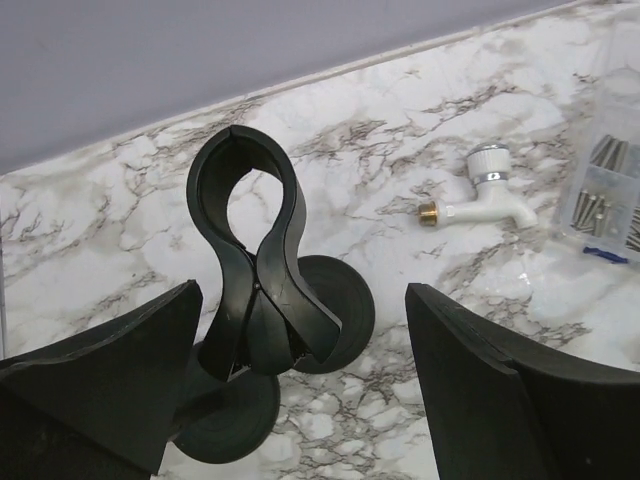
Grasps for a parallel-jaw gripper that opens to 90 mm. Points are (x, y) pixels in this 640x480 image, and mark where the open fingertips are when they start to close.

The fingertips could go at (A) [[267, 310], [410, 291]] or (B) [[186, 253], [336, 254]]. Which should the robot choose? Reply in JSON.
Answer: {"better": "B", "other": "finger_hits_object"}

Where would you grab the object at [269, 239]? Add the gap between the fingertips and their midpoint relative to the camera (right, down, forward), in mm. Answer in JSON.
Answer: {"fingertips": [[201, 271], [333, 249]], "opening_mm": 61, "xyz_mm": [-25, 7, 178]}

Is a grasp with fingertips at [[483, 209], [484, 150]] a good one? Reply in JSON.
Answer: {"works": false, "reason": "slips"}

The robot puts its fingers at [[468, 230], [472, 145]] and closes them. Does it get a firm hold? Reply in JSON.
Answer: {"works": true}

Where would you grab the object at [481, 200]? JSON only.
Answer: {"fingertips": [[470, 145], [476, 232]]}

